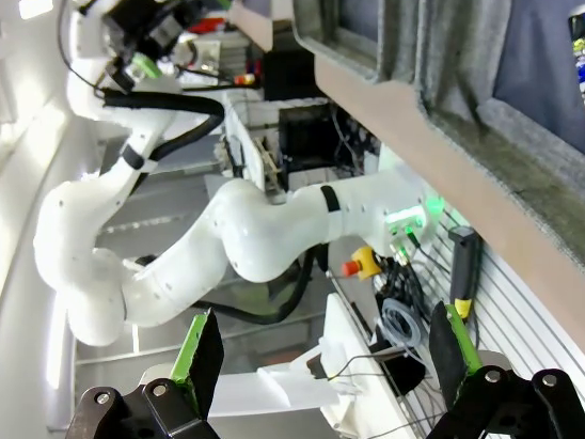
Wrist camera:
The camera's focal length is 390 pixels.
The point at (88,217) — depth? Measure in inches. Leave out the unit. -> 21.3
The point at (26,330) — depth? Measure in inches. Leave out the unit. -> 88.5
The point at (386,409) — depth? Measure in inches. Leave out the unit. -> 32.8
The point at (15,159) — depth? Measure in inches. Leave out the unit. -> 101.7
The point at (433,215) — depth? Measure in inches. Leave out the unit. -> 27.7
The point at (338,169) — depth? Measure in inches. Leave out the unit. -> 115.1
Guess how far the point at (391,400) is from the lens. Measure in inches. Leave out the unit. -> 31.7
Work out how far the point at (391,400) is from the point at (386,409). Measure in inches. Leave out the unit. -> 1.9
